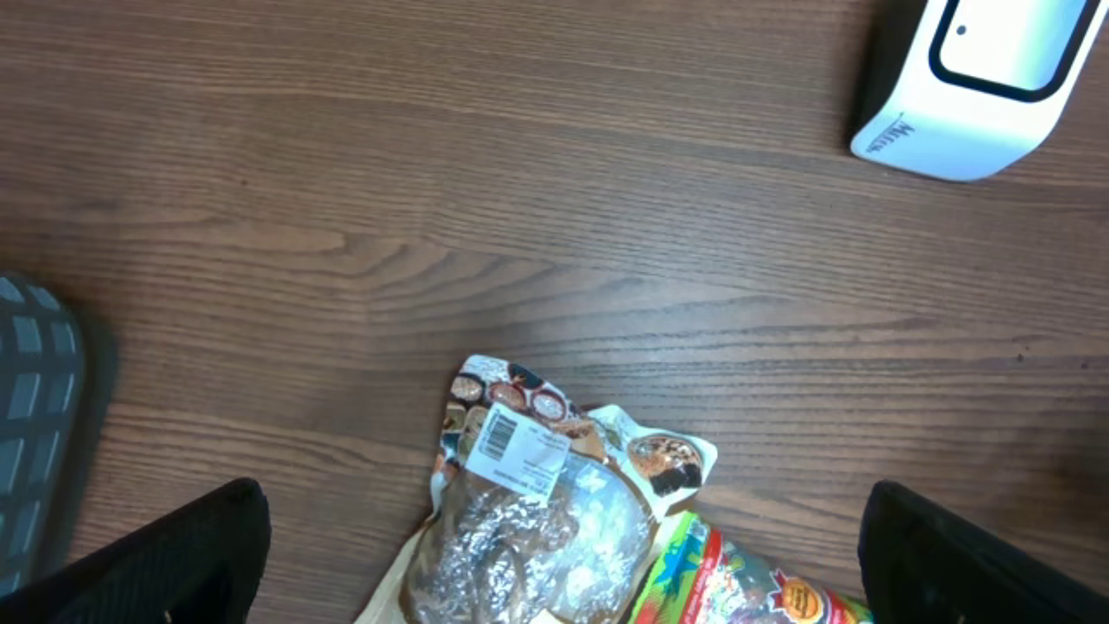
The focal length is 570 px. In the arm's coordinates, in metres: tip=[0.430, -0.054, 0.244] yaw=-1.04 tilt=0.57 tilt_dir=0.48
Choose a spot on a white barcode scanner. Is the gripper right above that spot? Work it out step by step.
White barcode scanner: pixel (972, 78)
Going straight down, the gripper lands at: (542, 418)
Error right in the picture ≈ 0.227 m
Error up in the picture ≈ 0.183 m
Picture right, in the arm's axes = (cos(yaw), sin(yaw)) = (cos(-1.04), sin(-1.04)) = (0.506, -0.862)
Picture up, in the arm's axes = (-sin(yaw), cos(yaw)) = (0.862, 0.506)
Move = error right × picture right + error up × picture up = 0.227 × (0.506, -0.862) + 0.183 × (0.862, 0.506) = (0.273, -0.103) m
New position = tip + move = (0.430, -0.054) + (0.273, -0.103) = (0.703, -0.157) m
Distance to move = √(0.273² + (-0.103)²) = 0.292 m
Lined up (within 0.02 m)? 0.292 ≥ 0.02, so no
